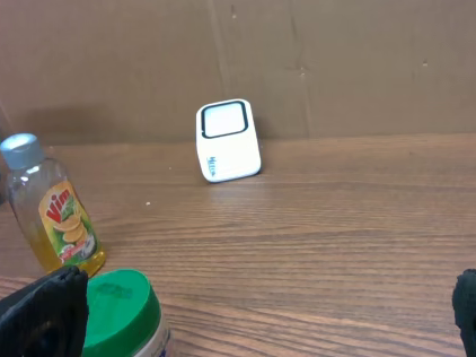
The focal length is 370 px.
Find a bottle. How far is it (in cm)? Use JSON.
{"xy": [53, 220], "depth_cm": 36.8}
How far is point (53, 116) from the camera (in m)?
0.840
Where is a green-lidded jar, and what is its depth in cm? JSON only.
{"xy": [129, 332], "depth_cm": 22.6}
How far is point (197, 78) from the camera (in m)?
0.675
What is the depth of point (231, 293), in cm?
34.8
